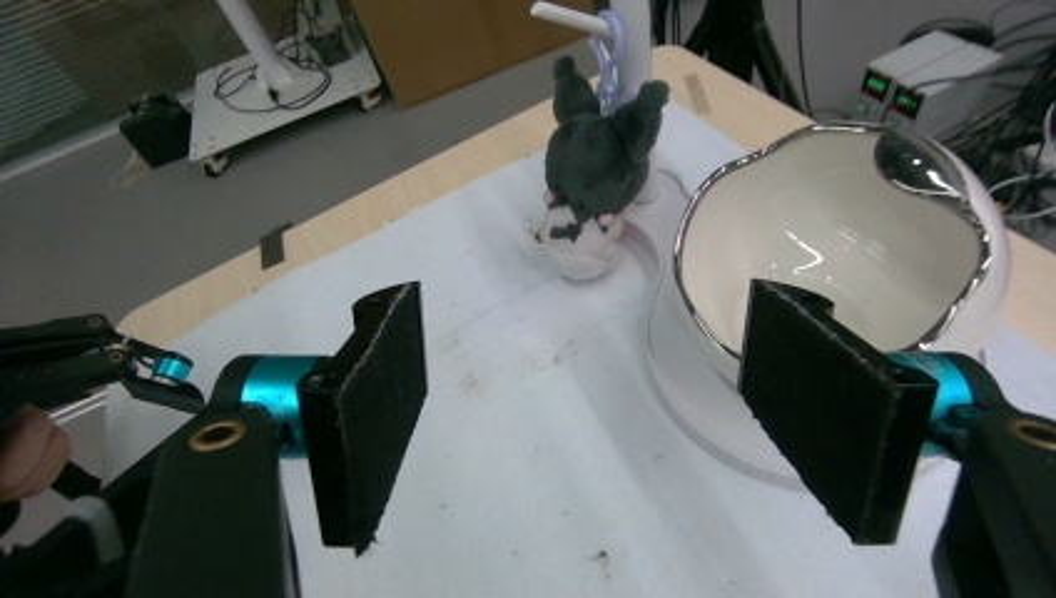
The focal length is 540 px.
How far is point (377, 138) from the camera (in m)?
1.740
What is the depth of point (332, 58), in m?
1.939
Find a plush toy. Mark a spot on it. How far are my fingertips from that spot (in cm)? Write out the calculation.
Where the fingertips would meet: at (569, 340), depth: about 11.2 cm
Plush toy: at (598, 148), depth: about 30.2 cm
Ahead = object depth - fingertip depth = 30.2 - 11.2 = 19.0 cm
Right of the fingertips: about 3.2 cm
Down from the fingertips: about -9.3 cm
Distance = sqrt(ahead^2 + right^2 + down^2) = sqrt(19.0^2 + 3.2^2 + (-9.3)^2) = 21.4 cm
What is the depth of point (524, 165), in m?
0.456
